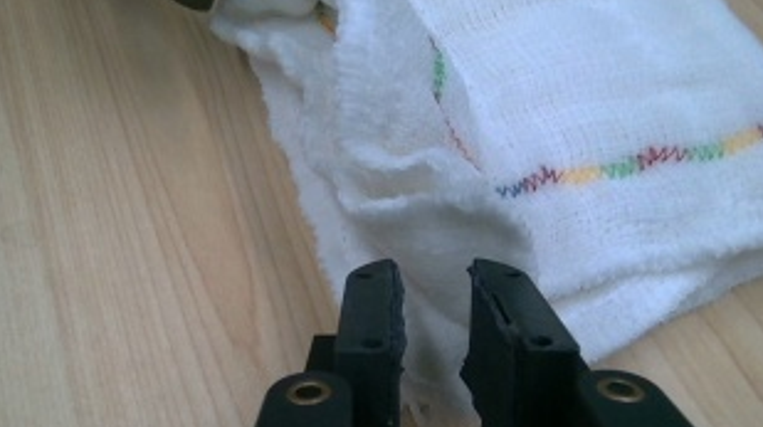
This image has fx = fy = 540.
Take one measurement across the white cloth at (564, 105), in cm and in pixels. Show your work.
Real size: about 12.5 cm
Edges: (314, 223), (738, 24)
Size in pixels = sqrt((738 - 314)^2 + (223 - 24)^2) = 468 px
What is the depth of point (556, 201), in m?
0.125
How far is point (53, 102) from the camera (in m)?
0.151
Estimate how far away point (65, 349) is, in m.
0.121
